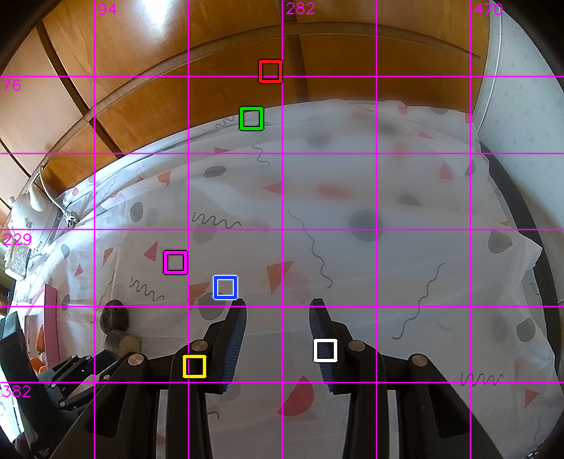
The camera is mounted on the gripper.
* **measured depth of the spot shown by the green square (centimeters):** 30.5
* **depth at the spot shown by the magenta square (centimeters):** 22.9
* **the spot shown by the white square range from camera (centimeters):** 8.1
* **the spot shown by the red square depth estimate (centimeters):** 24.9
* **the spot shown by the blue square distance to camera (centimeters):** 20.4
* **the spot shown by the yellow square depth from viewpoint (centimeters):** 6.4
